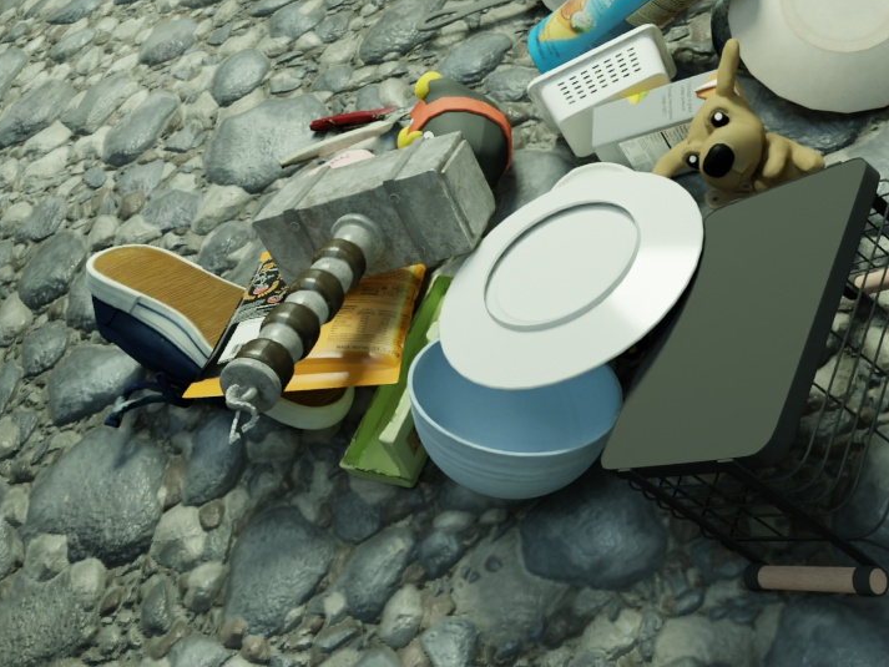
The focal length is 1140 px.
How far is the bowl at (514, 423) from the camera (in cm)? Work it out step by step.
Edges: (410, 405), (621, 405)
Physical span across the line of sight ~ 15.1 cm
Span in pixels = 621 - 410 = 211 px
Distance = focal length * physical span / span in pixels = 1140 * 15.1 / 211 = 81.6 cm
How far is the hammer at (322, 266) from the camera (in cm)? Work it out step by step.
Edges: (218, 380), (475, 164)
Physical span across the line of sight ~ 24.2 cm
Span in pixels = sqrt((475 - 218)**2 + (380 - 164)**2) = 336 px
Distance = focal length * physical span / span in pixels = 1140 * 24.2 / 336 = 82.1 cm
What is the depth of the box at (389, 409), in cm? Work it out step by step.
Edges: (460, 258), (359, 477)
Physical span across the line of sight ~ 19.1 cm
Span in pixels = sqrt((460 - 359)**2 + (477 - 258)**2) = 241 px
Distance = focal length * physical span / span in pixels = 1140 * 19.1 / 241 = 90.3 cm
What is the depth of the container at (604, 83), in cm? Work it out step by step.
Edges: (544, 121), (671, 57)
Physical span across the line of sight ~ 12.6 cm
Span in pixels = sqrt((671 - 544)**2 + (121 - 57)**2) = 142 px
Distance = focal length * physical span / span in pixels = 1140 * 12.6 / 142 = 101.2 cm
